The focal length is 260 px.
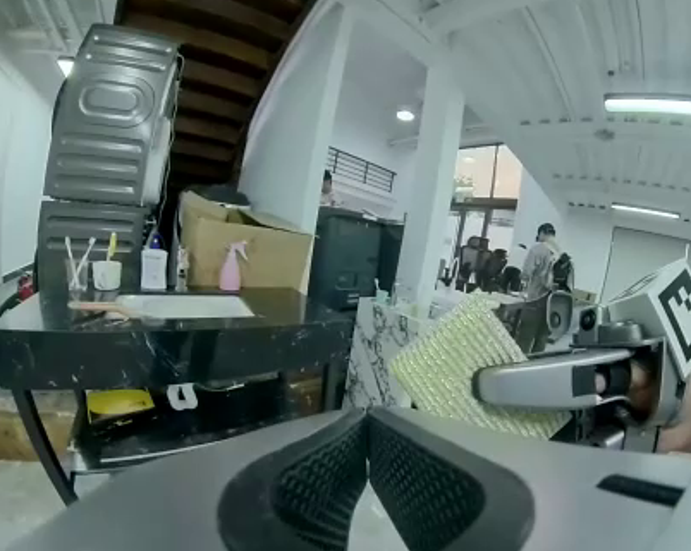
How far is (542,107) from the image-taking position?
82.63 inches

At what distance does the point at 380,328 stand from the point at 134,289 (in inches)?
45.70

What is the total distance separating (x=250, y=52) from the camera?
161.5 centimetres

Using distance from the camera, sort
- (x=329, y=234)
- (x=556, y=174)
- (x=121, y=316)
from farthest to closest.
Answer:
(x=556, y=174) → (x=329, y=234) → (x=121, y=316)

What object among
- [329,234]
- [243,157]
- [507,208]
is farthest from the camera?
[507,208]

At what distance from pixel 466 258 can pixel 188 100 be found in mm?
3957

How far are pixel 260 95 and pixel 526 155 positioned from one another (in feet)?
11.71

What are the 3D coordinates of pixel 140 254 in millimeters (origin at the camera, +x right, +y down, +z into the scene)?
(-966, -104, 1055)

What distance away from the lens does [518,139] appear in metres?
2.85

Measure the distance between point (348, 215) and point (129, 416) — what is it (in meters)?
1.58

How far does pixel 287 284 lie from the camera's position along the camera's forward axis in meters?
1.27

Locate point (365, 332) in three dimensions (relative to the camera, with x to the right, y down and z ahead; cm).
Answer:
(11.6, 33.5, 150.4)

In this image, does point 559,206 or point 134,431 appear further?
point 559,206

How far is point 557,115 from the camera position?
2.13 meters

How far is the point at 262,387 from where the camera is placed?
1.20 meters

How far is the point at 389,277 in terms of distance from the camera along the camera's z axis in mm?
2119

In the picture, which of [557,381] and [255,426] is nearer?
[557,381]

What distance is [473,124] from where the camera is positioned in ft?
13.75

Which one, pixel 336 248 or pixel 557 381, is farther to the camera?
pixel 336 248

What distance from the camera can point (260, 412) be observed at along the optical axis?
102.5 centimetres

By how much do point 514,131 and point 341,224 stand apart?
110.91 inches

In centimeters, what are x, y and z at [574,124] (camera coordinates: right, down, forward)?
(257.3, -176.1, 211.2)

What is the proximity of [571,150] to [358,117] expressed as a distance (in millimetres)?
3320
